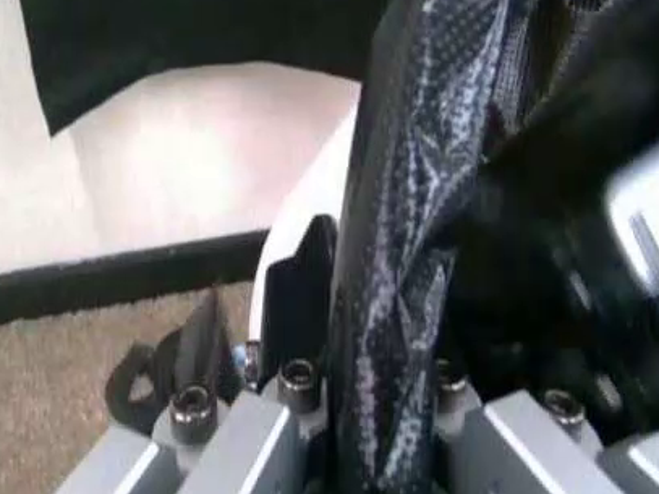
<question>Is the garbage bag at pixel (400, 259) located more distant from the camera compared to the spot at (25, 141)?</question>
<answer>no</answer>
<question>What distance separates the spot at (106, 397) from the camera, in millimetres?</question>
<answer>about 477 millimetres</answer>
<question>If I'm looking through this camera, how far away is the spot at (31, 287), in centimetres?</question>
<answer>about 48 centimetres</answer>
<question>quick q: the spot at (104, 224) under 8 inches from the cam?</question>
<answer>no</answer>
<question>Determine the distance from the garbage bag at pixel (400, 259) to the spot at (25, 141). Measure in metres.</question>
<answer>about 0.41 metres</answer>
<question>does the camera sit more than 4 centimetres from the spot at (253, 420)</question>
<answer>yes</answer>
